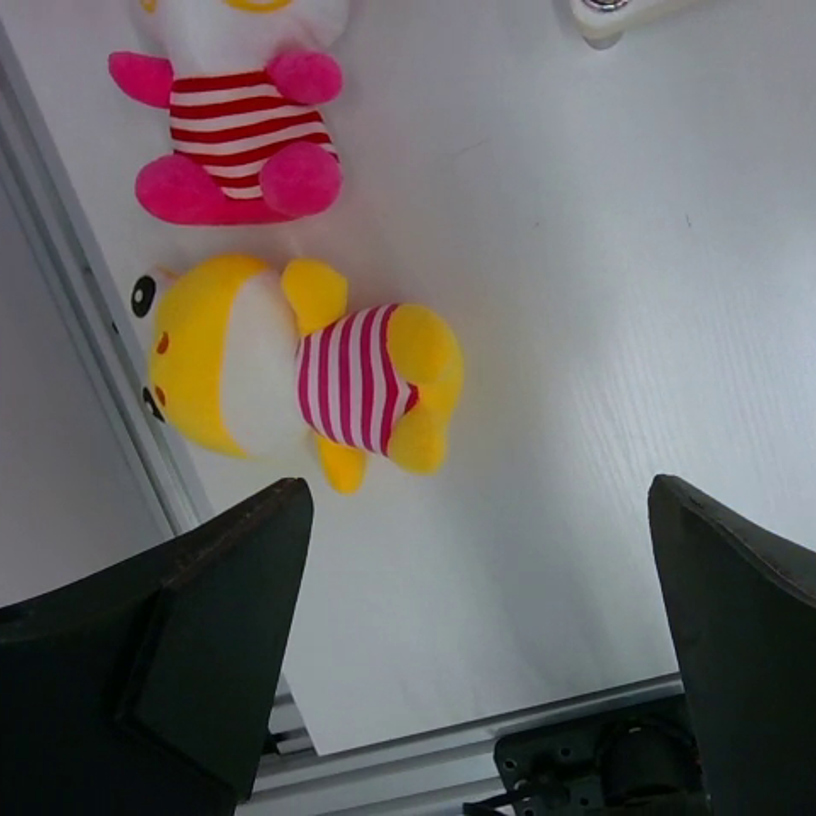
Q1. What is the lateral distance, with direction, from the gripper tips to the red-and-white striped shirt at (232, 119)? No need to be exact.
A1. left by 0.12 m

Q2. What's the sideways correction so the jaws line up with the yellow toy at (262, 357)? No need to be exact.
A2. left by 0.11 m

Q3. How far must you still advance to be level with the red-and-white striped shirt at (232, 119)? No need to be exact.
A3. 0.24 m

